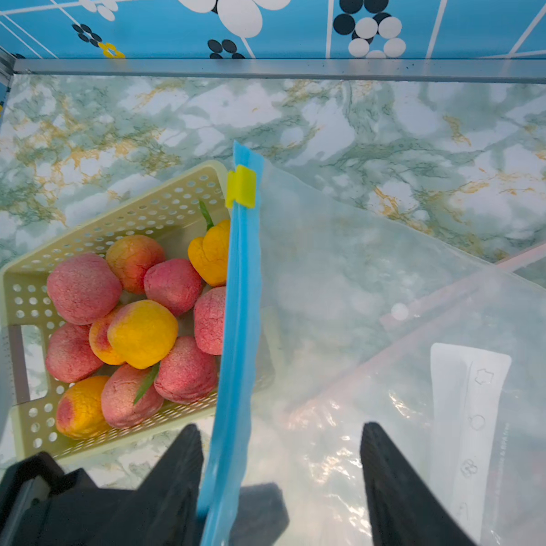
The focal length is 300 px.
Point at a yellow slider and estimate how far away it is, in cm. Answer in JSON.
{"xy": [241, 187], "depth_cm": 11.1}
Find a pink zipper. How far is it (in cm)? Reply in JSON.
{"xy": [528, 255], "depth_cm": 29.7}
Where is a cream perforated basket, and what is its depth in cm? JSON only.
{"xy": [27, 293], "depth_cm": 36.9}
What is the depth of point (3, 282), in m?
0.352
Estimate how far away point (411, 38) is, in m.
0.352
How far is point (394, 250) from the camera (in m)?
0.326
